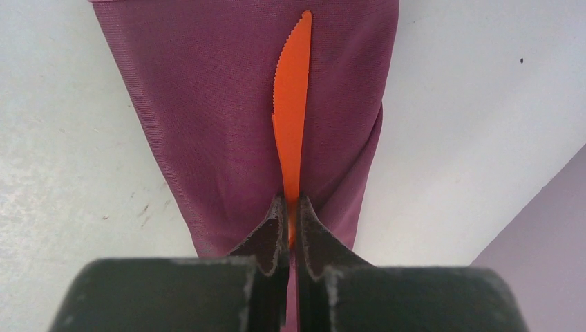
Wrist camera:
range offset the spot at pixel (410, 79) behind the spot at pixel (156, 297): 5.0 in
the spot at pixel (484, 133) camera range: 8.0 in
the spot at pixel (150, 220) depth from viewpoint: 5.4 in
distance from camera to the spot at pixel (526, 131): 8.8 in
